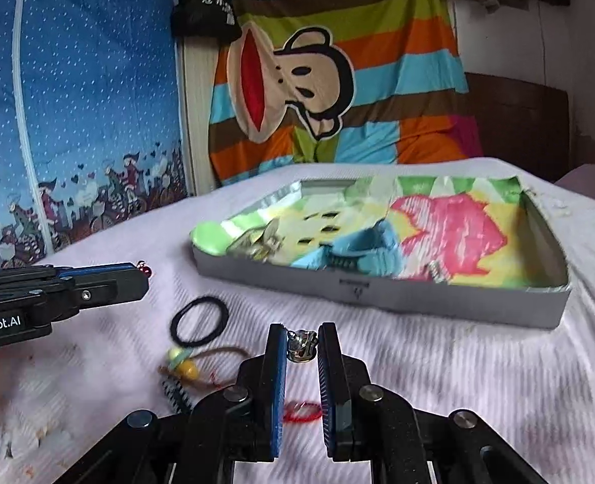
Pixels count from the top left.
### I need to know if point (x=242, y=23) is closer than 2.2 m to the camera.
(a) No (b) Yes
b

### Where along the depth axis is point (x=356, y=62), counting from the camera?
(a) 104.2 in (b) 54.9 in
b

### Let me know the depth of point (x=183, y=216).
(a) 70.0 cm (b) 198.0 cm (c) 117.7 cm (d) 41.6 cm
d

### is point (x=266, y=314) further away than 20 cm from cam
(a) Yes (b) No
a

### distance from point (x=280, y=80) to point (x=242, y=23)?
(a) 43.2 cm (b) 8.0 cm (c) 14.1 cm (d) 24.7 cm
a

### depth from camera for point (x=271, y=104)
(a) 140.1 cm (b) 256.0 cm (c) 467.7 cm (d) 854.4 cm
a

